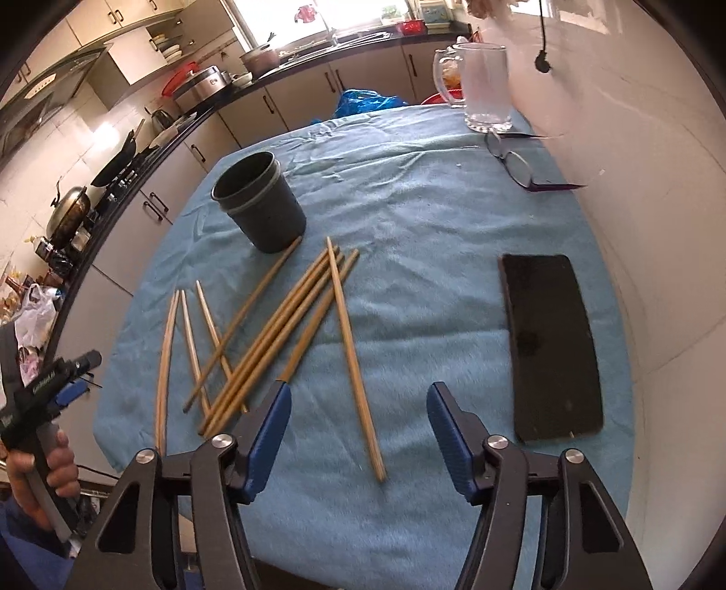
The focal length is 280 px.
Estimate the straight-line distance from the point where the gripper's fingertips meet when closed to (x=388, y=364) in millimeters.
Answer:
93

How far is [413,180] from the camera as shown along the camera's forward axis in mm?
318

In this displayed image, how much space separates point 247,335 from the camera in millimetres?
275

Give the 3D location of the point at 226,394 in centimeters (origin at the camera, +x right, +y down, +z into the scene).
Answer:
(-12.4, 7.6, 23.3)

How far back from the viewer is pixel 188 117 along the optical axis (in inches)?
42.09

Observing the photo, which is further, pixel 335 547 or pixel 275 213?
pixel 275 213

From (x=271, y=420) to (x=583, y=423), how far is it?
20.5cm

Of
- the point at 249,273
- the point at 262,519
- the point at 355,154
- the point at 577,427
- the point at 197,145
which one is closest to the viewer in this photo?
the point at 577,427

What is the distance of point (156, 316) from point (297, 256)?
9.99 inches

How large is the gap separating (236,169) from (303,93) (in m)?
1.292

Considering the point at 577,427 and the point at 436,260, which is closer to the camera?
the point at 577,427

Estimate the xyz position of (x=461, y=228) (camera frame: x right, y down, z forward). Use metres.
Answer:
(0.105, -0.087, 0.263)

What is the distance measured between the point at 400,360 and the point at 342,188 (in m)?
0.249

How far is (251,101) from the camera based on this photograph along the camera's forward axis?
1.134 meters

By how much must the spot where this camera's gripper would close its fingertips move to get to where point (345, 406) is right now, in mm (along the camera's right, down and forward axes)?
(-11, 37, 82)

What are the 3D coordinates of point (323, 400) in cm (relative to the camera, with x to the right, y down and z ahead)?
(-2.8, 7.0, 21.9)

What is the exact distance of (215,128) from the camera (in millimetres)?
1191

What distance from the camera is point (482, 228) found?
0.255 metres

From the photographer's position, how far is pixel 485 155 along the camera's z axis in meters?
0.310

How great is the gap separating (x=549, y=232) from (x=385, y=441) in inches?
9.99

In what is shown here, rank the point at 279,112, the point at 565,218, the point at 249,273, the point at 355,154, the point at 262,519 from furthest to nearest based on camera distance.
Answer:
the point at 279,112 → the point at 355,154 → the point at 249,273 → the point at 565,218 → the point at 262,519

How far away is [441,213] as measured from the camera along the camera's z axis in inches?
10.98

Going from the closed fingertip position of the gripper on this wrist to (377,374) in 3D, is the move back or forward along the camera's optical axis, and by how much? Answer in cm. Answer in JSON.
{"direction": "forward", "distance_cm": 8.8}

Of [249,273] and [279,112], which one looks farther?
[279,112]

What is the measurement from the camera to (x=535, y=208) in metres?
0.248

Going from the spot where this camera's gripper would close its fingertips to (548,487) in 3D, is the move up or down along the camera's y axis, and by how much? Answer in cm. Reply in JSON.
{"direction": "down", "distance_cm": 1.9}

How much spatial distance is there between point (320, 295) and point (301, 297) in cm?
1.9
